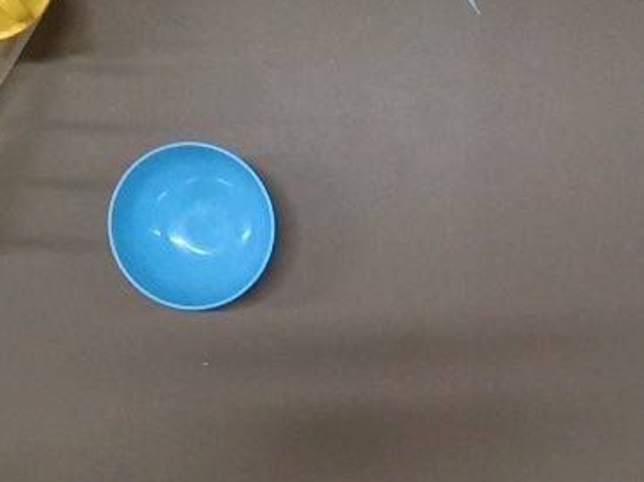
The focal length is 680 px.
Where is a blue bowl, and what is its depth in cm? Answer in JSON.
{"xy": [192, 217], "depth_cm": 57.7}
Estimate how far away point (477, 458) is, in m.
0.606
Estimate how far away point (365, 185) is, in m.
0.587
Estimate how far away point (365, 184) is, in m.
0.587
